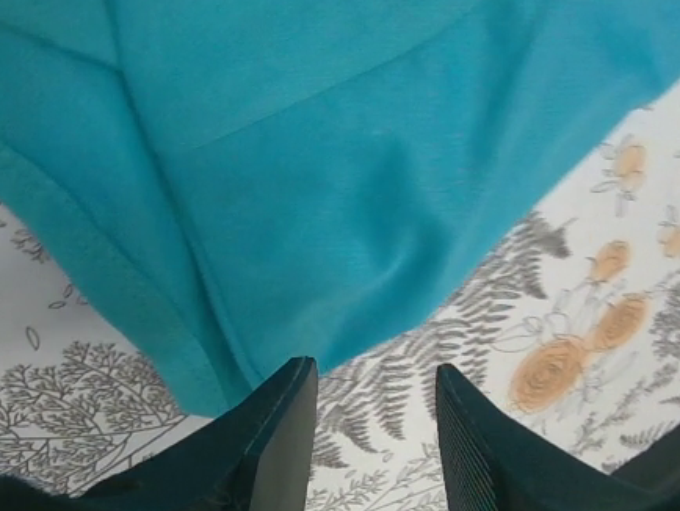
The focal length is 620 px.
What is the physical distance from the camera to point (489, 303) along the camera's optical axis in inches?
9.02

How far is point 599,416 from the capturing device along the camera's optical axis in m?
0.299

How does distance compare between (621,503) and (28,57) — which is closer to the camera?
(621,503)

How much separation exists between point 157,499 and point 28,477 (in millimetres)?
146

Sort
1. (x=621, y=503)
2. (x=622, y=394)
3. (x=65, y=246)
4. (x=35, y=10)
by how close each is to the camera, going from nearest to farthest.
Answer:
1. (x=621, y=503)
2. (x=35, y=10)
3. (x=65, y=246)
4. (x=622, y=394)

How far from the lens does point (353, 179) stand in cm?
16.2

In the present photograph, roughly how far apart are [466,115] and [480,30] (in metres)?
0.021

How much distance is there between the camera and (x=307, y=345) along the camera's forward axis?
0.185m

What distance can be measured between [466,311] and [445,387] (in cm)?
10.8

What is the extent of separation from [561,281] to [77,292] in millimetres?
174

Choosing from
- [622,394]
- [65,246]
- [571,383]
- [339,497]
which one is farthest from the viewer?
[622,394]

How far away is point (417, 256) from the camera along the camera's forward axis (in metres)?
0.176

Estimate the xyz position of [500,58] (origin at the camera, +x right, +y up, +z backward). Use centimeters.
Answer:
(4.2, 5.1, -16.1)

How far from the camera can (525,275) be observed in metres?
0.230

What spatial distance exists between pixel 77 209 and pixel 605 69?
153mm

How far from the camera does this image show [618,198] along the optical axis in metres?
0.230

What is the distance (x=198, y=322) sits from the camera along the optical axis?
0.557ft

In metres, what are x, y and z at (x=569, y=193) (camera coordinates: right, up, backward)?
(0.083, 0.022, -0.220)

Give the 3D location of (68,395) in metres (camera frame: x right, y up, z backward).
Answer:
(-0.078, -0.041, -0.178)

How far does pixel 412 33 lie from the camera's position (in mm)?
150

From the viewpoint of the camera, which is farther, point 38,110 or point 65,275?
point 65,275

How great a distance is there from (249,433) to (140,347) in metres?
0.088

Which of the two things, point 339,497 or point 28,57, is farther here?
point 339,497
